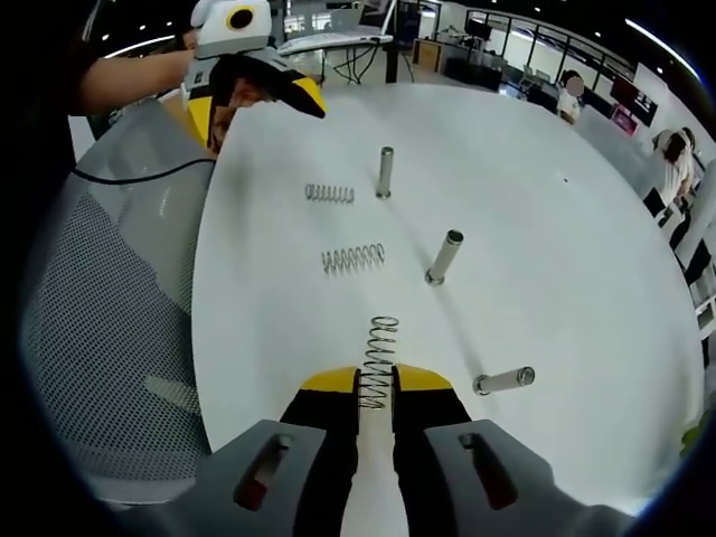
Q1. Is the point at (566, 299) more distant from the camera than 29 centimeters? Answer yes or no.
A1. no

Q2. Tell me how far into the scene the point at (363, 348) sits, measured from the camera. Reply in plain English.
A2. It's about 16.2 centimeters away.

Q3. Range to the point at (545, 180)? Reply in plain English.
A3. Somewhere near 30.3 centimeters.

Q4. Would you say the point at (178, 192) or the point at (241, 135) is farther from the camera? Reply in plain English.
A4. The point at (241, 135) is further away.

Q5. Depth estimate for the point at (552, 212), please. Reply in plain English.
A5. The point at (552, 212) sits about 25.8 centimeters away.

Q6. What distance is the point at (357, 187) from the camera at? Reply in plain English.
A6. 25.5 centimeters, roughly.

